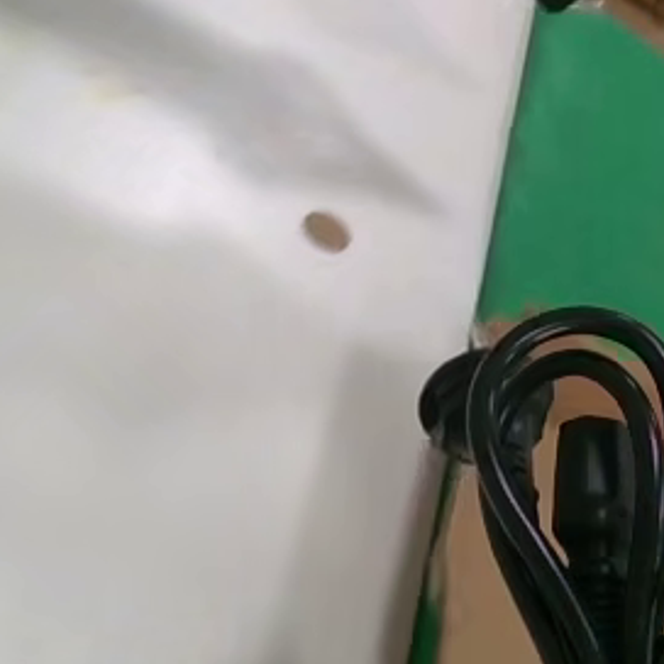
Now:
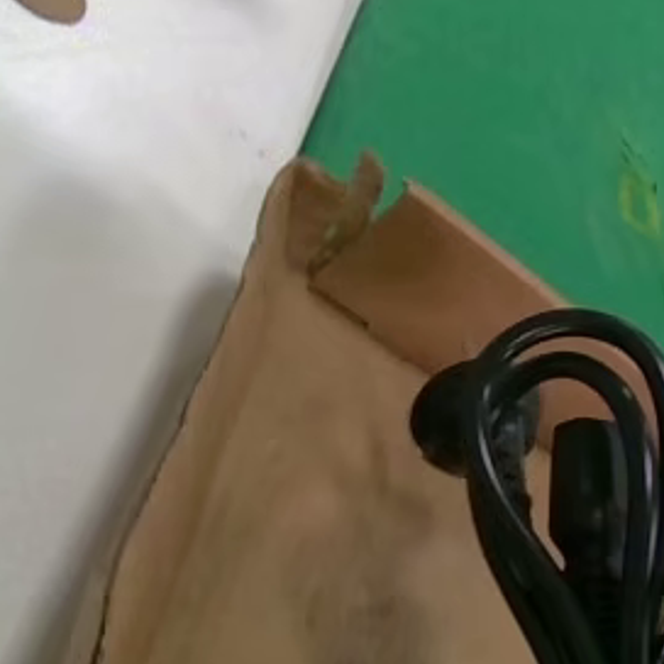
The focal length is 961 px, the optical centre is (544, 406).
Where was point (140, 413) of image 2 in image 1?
[420, 478]
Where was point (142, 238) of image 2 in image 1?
[404, 375]
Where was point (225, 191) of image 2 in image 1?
[442, 338]
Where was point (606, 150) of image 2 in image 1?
out of view
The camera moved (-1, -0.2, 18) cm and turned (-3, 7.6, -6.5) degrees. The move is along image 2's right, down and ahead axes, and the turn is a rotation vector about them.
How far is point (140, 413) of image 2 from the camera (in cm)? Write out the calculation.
Same point in image 1: (420, 478)
Lens distortion: small
Corrected for the turn = (420, 478) rotated by (3, -7.6, 6.5) degrees = (283, 407)
Parallax in x = 283 − 140 = 143 px
Pixels from centre = 283 − 544 = -261 px
Depth = (focal length × move right − pixels from centre × move ahead) / parallax = (961 × (-1) − (-261) × 18) / 143 = (-961 − (-4698)) / 143 = 3737 / 143 = 26.1 cm
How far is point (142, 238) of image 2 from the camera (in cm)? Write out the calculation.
Same point in image 1: (404, 375)
Lens distortion: small
Corrected for the turn = (404, 375) rotated by (3, -7.6, 6.5) degrees = (277, 299)
Parallax in x = 277 − 142 = 135 px
Pixels from centre = 277 − 544 = -267 px
Depth = (focal length × move right − pixels from centre × move ahead) / parallax = (961 × (-1) − (-267) × 18) / 135 = (-961 − (-4806)) / 135 = 3845 / 135 = 28.5 cm
